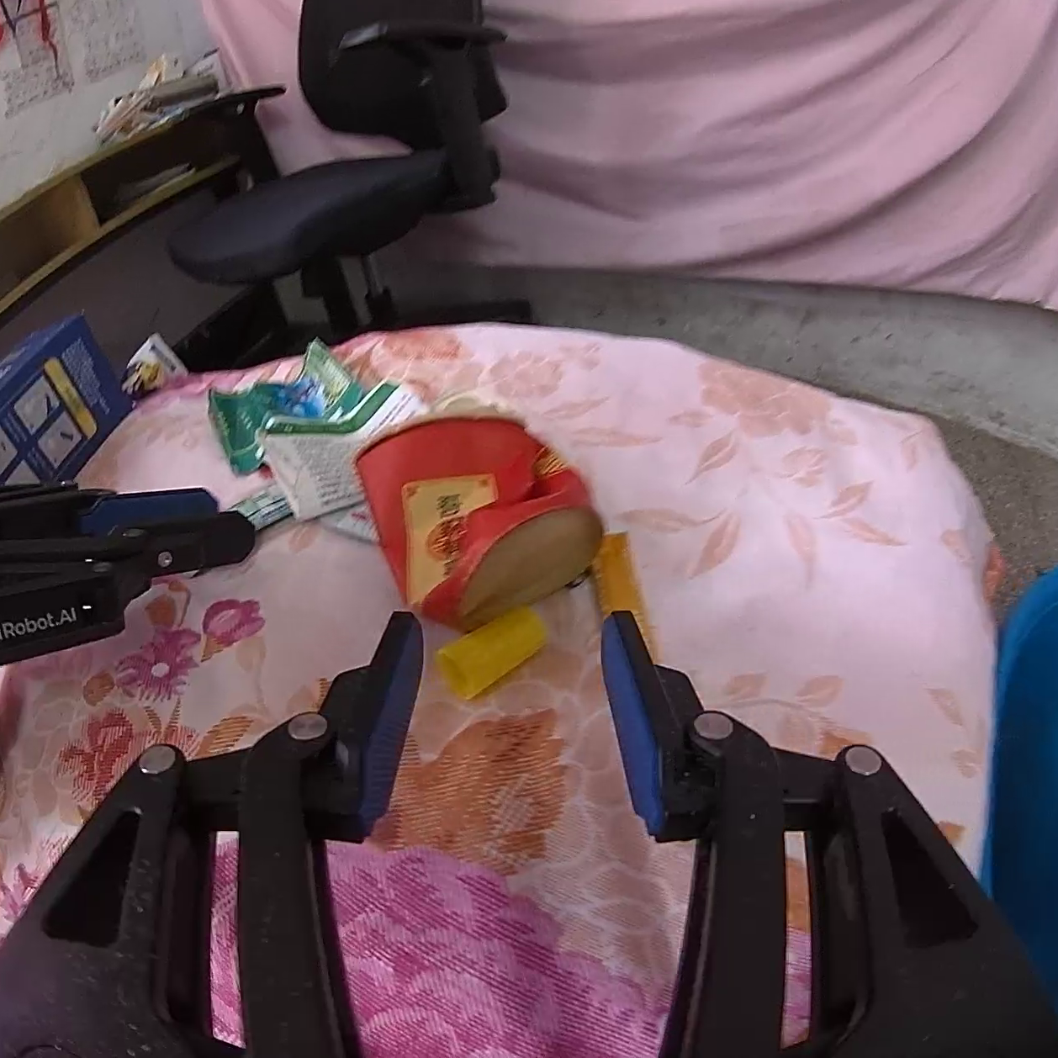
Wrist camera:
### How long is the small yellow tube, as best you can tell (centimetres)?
3.2 cm.

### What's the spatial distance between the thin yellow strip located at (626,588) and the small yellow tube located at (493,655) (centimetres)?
5.1 cm.

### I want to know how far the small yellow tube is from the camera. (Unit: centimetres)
13.4 cm.

